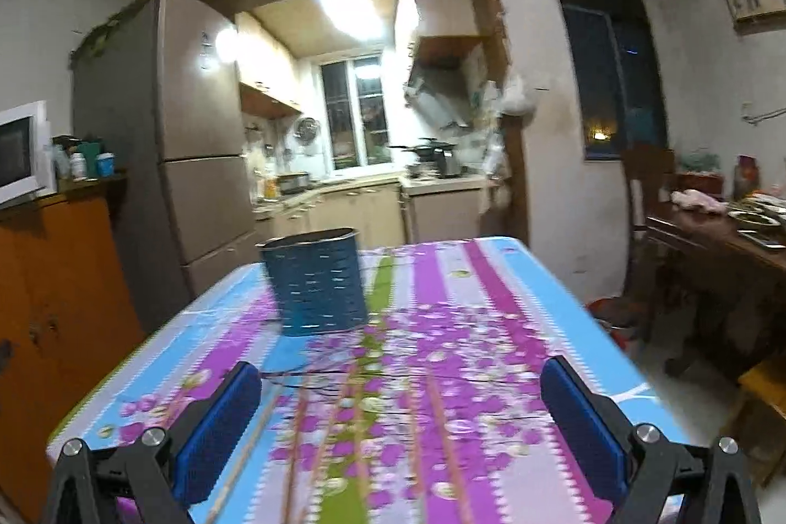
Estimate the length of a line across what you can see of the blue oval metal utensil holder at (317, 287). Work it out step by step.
Physical span ≈ 13.7 cm
Edge pixels: (272, 291), (362, 276)
Apparent span = √((362 - 272)² + (291 - 276)²) = 91 px
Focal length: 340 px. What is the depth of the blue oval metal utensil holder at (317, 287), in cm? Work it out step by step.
Distance from the camera = focal length · physical span / apparent span = 340 · 13.7 / 91 = 51.2 cm
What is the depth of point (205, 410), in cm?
7.7
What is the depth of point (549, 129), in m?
1.484
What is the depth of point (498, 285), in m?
0.583
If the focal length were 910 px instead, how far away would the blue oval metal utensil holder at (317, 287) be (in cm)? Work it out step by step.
Distance from the camera = focal length · physical span / apparent span = 910 · 13.7 / 91 = 137.0 cm
